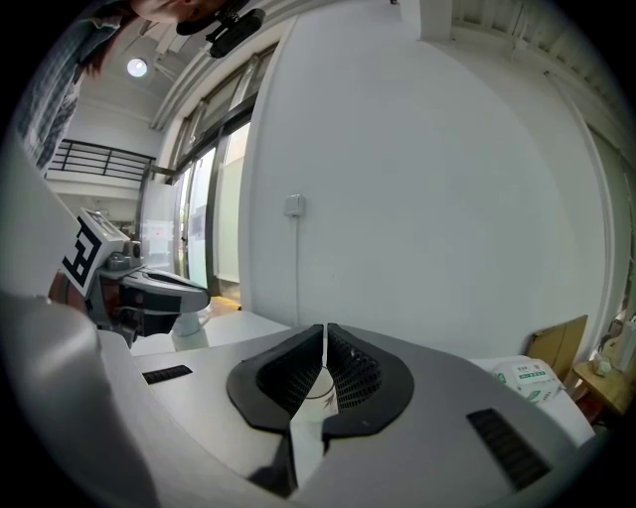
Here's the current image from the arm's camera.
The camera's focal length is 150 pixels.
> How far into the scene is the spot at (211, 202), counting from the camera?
From the viewpoint of this photo, the spot at (211, 202) is 139.3 centimetres away.
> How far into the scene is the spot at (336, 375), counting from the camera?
From the viewpoint of this photo, the spot at (336, 375) is 8.4 centimetres away.
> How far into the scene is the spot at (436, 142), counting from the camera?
From the viewpoint of this photo, the spot at (436, 142) is 40.0 centimetres away.
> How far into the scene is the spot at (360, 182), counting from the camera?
From the viewpoint of this photo, the spot at (360, 182) is 52.2 centimetres away.
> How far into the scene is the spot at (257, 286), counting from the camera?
From the viewpoint of this photo, the spot at (257, 286) is 74.1 centimetres away.
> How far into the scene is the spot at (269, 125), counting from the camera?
From the viewpoint of this photo, the spot at (269, 125) is 68.9 centimetres away.
